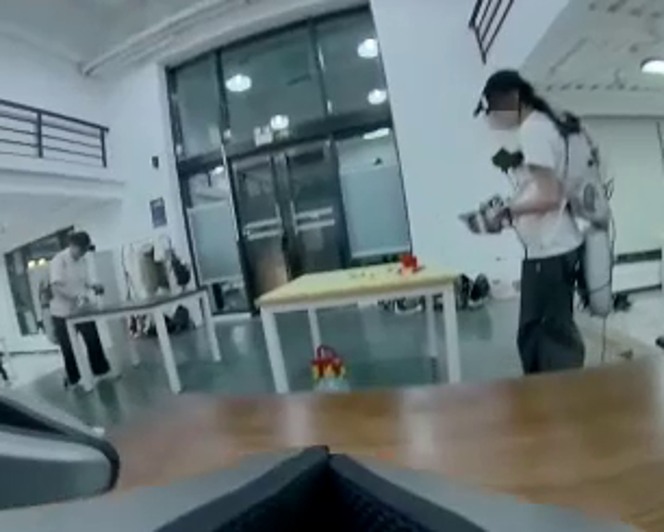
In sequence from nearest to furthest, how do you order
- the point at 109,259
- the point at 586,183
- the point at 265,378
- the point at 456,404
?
the point at 456,404 < the point at 586,183 < the point at 265,378 < the point at 109,259

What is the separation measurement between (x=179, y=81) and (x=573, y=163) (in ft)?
18.232

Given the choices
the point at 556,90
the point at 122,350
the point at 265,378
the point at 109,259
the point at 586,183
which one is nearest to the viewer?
the point at 586,183

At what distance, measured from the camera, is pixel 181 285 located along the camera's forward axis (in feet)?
15.395

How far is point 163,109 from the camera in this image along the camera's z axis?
455.3 centimetres

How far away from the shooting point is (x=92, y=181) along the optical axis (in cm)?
424.9

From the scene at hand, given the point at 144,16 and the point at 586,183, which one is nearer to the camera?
the point at 586,183

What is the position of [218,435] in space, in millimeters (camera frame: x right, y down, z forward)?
(-180, 263, 462)

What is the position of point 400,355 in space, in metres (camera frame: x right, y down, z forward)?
(0.562, 0.729, 2.604)

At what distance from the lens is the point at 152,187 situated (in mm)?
4638

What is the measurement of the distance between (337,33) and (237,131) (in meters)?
1.974

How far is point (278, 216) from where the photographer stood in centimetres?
467.4

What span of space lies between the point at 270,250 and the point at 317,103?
2.181m

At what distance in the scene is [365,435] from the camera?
16.24 inches

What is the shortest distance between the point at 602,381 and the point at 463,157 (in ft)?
12.849

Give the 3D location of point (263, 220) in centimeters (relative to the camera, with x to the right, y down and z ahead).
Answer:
(-99.1, -66.8, 472.6)

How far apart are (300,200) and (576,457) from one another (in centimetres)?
451.5

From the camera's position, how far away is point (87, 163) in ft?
14.290

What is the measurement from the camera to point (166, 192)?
4.607m

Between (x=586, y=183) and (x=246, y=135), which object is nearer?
(x=586, y=183)

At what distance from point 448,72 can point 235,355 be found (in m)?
4.182

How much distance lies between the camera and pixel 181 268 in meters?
4.656

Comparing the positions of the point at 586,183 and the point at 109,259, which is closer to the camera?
the point at 586,183
